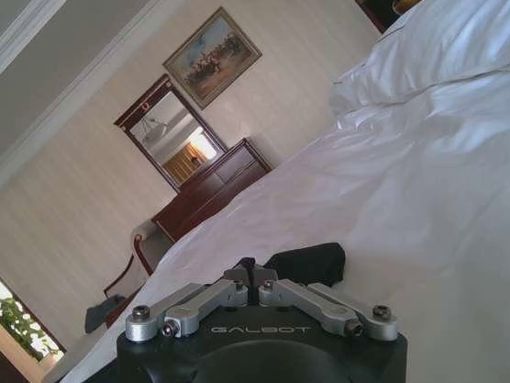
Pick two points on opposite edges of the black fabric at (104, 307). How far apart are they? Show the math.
Physical size ≈ 47.3 cm
Edges: (84, 324), (120, 296)
Size in pixels = √((120 − 84)² + (324 − 296)²) = 46 px
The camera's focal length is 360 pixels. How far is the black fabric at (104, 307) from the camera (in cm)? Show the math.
Distance from the camera = focal length × physical size ÷ size in pixels = 360 × 47.3 ÷ 46 = 370.2 cm
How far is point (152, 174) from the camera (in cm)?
378.2
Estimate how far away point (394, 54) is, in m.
0.740
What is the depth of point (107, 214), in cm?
391.2
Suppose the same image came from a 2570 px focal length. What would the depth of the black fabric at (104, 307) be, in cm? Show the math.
Distance from the camera = focal length × physical size ÷ size in pixels = 2570 × 47.3 ÷ 46 = 2642.6 cm
